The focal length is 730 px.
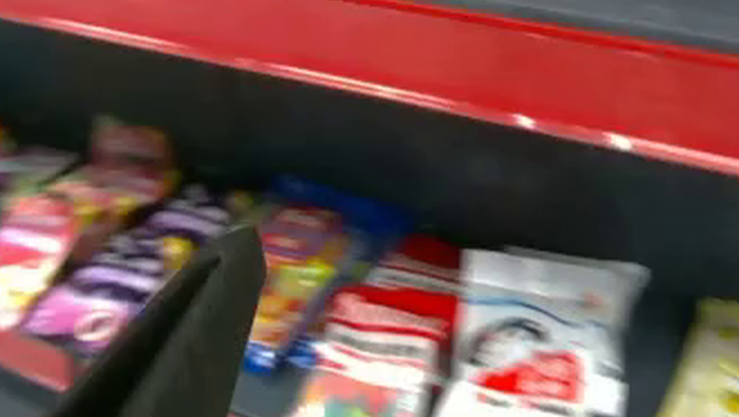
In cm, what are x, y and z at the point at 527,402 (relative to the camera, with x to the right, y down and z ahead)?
(13.5, 16.3, 59.9)

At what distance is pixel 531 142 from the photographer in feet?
2.293

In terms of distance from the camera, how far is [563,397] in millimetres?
593

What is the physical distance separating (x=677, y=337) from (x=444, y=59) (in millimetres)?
486

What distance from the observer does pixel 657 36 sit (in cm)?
26.7

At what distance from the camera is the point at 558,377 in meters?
0.604

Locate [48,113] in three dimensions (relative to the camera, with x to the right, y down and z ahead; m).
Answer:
(-0.417, -0.122, 1.082)

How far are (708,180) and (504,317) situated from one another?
21.9 cm

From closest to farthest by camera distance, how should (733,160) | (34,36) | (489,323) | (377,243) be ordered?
(733,160) → (489,323) → (377,243) → (34,36)

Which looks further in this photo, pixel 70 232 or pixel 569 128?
pixel 70 232

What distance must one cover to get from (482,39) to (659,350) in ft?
1.550

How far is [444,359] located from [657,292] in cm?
23.9

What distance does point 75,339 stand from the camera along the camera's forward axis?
30.21 inches

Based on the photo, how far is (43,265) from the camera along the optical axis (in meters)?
0.844

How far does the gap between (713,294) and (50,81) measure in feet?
2.789

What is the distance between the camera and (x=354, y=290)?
0.724 m

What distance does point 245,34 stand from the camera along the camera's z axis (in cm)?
36.0

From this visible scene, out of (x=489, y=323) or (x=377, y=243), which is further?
(x=377, y=243)

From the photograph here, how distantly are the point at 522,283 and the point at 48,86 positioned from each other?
27.32 inches

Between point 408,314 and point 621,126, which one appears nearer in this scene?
point 621,126

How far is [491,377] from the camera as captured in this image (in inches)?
24.34

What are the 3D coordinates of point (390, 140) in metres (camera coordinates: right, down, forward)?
(0.028, -0.069, 0.789)

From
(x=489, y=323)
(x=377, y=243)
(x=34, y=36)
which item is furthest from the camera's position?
(x=34, y=36)
